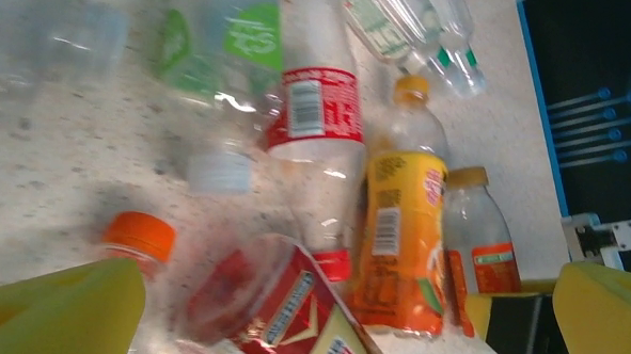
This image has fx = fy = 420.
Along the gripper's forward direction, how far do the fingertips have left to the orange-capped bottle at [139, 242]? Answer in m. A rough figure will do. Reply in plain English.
Measured along the approach axis, the fingertips are short of the orange-capped bottle at [139, 242] by 0.07 m.
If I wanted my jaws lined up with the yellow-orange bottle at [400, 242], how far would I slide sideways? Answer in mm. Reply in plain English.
Seen from the wrist camera, the yellow-orange bottle at [400, 242] is offset from the fingertips by 36 mm right.
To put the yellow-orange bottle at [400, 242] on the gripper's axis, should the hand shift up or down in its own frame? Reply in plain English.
In the gripper frame, pointing straight at the yellow-orange bottle at [400, 242] requires the gripper to move down.
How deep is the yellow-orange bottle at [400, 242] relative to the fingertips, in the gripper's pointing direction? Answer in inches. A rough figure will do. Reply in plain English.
Depth-wise, along the approach, the yellow-orange bottle at [400, 242] lies in front of the fingers by 6 in.
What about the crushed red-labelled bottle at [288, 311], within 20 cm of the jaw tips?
Yep
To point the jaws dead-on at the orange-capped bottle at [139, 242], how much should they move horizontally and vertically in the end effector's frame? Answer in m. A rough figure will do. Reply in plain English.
The alignment correction needed for the orange-capped bottle at [139, 242] in gripper coordinates is 0.09 m left and 0.05 m down.
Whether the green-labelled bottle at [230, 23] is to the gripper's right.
Nope
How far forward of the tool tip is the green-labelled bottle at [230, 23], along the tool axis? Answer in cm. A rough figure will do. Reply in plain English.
Depth-wise, along the approach, the green-labelled bottle at [230, 23] lies in front of the fingers by 14 cm.
